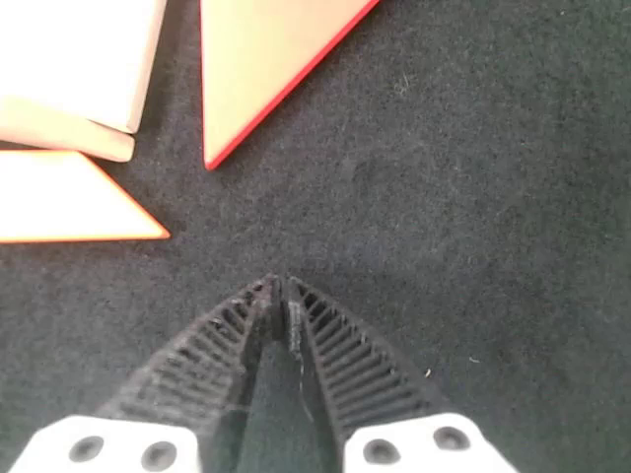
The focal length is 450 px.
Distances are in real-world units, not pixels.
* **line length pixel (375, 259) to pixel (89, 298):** 89 mm
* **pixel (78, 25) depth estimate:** 137 mm
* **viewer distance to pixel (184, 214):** 139 mm
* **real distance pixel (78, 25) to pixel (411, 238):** 121 mm
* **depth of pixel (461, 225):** 139 mm
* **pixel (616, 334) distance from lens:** 137 mm
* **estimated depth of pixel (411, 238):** 139 mm
